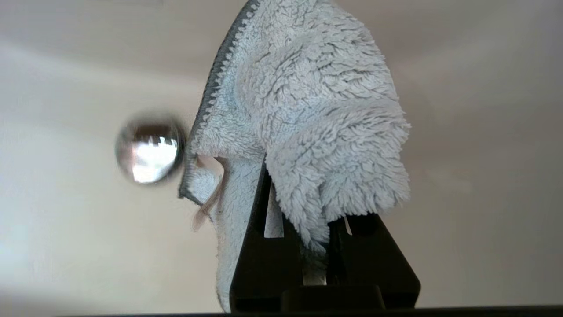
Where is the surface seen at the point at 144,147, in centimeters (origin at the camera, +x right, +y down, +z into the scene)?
(-13.3, -1.2, 26.9)

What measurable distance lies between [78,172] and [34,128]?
2.78 inches

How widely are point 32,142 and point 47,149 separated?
0.057ft

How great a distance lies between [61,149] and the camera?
0.291 metres

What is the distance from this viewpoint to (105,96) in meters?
0.297

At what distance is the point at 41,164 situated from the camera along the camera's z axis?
0.944 feet

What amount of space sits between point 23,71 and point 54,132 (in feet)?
0.247

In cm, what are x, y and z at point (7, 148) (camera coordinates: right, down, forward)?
(-28.5, -1.2, 28.9)

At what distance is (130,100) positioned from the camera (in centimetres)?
29.2

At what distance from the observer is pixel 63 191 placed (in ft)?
0.929

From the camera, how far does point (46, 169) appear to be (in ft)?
0.942

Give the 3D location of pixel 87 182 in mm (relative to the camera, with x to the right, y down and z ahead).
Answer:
(-198, 24, 284)

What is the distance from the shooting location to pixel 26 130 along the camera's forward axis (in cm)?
29.4

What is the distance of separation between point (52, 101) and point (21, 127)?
0.134ft

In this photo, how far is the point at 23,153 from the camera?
0.948 feet

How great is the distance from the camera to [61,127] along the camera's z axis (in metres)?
0.295
